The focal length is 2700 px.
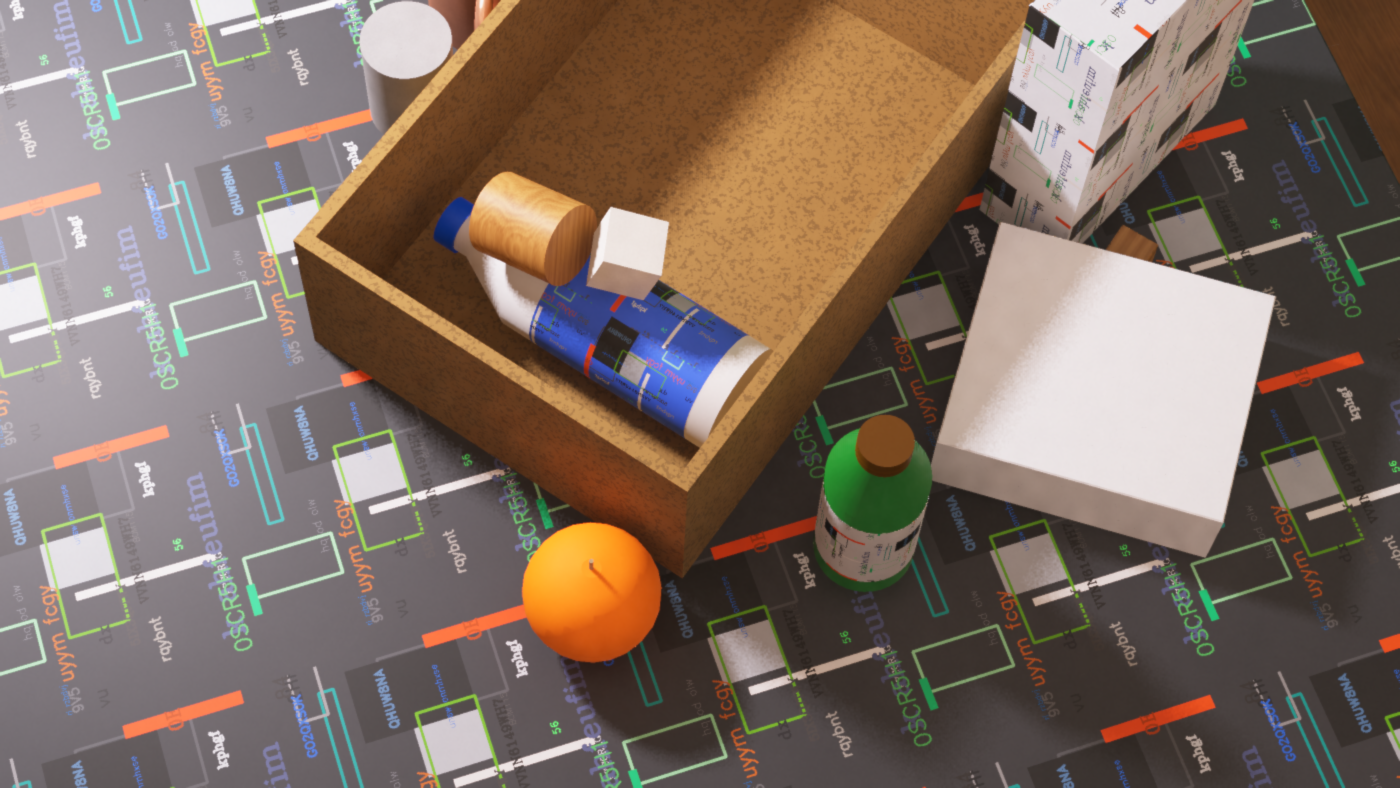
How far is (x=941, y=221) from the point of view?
1.606 meters

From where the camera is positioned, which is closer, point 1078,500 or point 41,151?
point 1078,500

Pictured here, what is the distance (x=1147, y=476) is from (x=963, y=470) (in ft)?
0.338

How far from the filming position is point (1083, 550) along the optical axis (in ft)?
5.023

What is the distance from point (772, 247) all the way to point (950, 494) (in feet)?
0.614

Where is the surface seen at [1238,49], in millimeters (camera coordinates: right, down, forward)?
(335, -215, 1682)

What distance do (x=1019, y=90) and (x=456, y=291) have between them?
350 millimetres

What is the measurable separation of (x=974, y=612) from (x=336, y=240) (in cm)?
41.2

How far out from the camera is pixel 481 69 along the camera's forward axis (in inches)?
60.88

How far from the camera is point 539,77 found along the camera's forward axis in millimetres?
1635

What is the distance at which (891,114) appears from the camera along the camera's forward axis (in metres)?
1.651

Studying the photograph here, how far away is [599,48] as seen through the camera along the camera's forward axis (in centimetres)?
166.6

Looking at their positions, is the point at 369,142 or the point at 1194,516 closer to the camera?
the point at 1194,516

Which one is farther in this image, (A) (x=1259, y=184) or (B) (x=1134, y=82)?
(A) (x=1259, y=184)

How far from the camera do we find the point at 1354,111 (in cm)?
166.5

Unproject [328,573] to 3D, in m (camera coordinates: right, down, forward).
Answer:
(-0.208, 0.100, 1.512)

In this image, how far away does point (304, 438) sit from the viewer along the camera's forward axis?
154.8 centimetres
